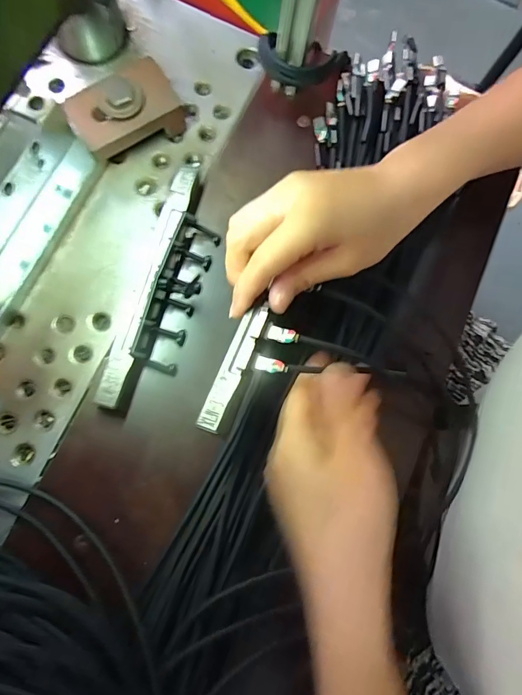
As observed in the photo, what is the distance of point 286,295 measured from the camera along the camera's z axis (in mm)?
243

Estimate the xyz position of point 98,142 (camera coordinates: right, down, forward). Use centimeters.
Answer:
(-11.5, -14.4, 28.3)

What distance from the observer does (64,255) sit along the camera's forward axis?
0.291 m

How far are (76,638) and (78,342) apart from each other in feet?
0.574

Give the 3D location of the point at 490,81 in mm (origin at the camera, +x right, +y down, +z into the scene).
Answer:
(652, -756, 1141)

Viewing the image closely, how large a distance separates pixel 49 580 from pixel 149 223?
0.804ft

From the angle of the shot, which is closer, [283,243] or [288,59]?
[283,243]

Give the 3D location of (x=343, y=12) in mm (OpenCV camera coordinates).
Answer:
(294, -1204, 1439)

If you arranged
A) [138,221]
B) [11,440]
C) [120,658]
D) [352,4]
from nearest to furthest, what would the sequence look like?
[120,658] < [11,440] < [138,221] < [352,4]

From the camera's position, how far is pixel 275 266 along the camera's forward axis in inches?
9.08

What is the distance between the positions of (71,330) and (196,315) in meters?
0.087

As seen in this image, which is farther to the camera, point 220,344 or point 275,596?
point 220,344

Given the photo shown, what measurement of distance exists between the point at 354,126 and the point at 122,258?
0.682 feet

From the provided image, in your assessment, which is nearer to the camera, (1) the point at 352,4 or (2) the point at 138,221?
(2) the point at 138,221

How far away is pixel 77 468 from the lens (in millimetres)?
267

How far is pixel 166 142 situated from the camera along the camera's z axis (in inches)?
12.33

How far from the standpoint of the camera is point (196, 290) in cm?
29.5

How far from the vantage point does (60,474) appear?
10.39 inches

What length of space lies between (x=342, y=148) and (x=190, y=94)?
13.0 cm

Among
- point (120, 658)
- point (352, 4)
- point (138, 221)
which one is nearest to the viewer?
point (120, 658)

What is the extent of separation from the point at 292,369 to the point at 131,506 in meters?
0.140

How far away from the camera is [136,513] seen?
263mm

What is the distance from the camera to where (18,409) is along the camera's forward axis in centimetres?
27.0
